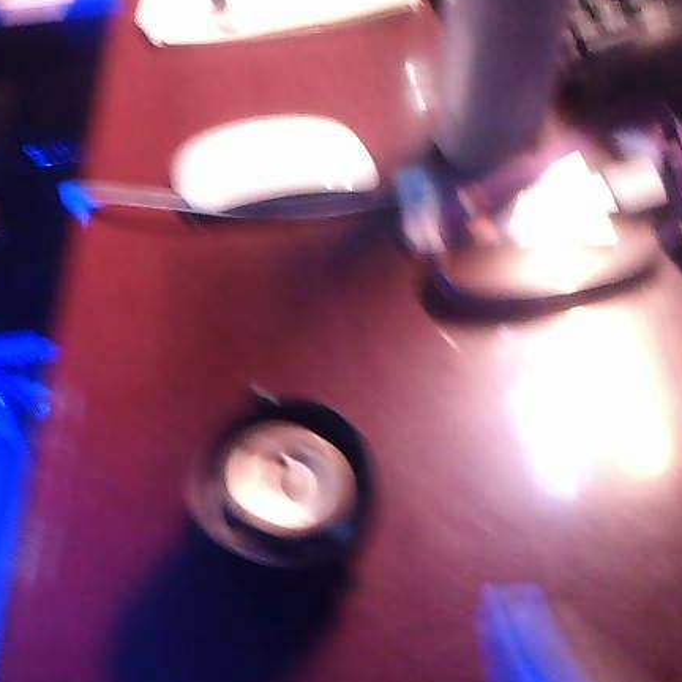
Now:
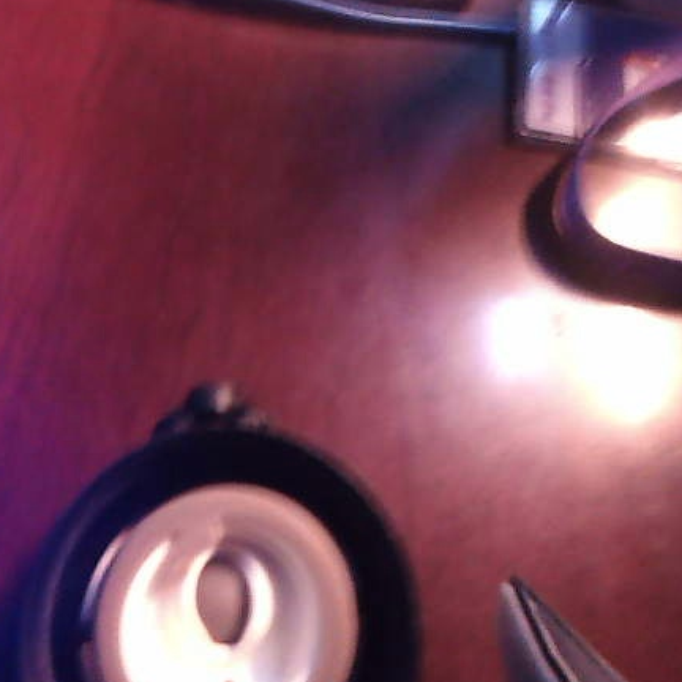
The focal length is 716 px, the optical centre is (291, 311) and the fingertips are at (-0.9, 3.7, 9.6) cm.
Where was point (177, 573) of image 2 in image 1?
[267, 470]
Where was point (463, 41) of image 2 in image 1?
[372, 217]
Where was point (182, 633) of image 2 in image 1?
[276, 495]
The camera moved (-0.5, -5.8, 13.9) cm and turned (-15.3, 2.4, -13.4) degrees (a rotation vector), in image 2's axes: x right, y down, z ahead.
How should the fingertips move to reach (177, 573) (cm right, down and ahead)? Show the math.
In image 1: (267, 470)
Lens distortion: small
With the camera's turn undone = (267, 470) rotated by (15.3, -2.4, 13.4) degrees = (224, 265)
Shift in y = 265 - 573 = -308 px
Pixels from centre = 265 - 311 = -46 px
Depth = (focal length × move down - pixels from centre × move ahead) / shift = (716 × (-5.8) - (-46) × 13.9) / (-308) = (-4152.8 - (-639.4)) / (-308) = -3513.4 / (-308) = 11.4 cm
Right of the camera = (x - centre x) × depth / focal length = (177 - 291) × 11.4 / 716 = -1.8 cm
Down from the camera = (y - centre y) × depth / focal length = (573 - 311) × 11.4 / 716 = 4.2 cm
From the fingertips = (right, down, depth) - fingertips = (-1.8, 4.2, 11.4) - (-0.9, 3.7, 9.6) = (-0.9, 0.5, 1.8) cm
Between the fingers? maybe
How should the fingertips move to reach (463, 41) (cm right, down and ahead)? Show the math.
In image 1: (372, 217)
Lens distortion: small
With the camera's turn undone = (372, 217) rotated by (15.3, -2.4, 13.4) degrees = (391, 33)
Shift in x = 391 - 463 = -72 px
Pixels from centre = 391 - 291 = 100 px
Depth = (focal length × move right - pixels from centre × move ahead) / shift = (716 × (-0.5) - 100 × 13.9) / (-72) = (-358 - 1390) / (-72) = -1748 / (-72) = 24.3 cm
Right of the camera = (x - centre x) × depth / focal length = (463 - 291) × 24.3 / 716 = 5.8 cm
Down from the camera = (y - centre y) × depth / focal length = (41 - 311) × 24.3 / 716 = -9.2 cm
From the fingertips = (right, down, depth) - fingertips = (5.8, -9.2, 24.3) - (-0.9, 3.7, 9.6) = (6.7, -12.9, 14.7) cm
Between the fingers? no
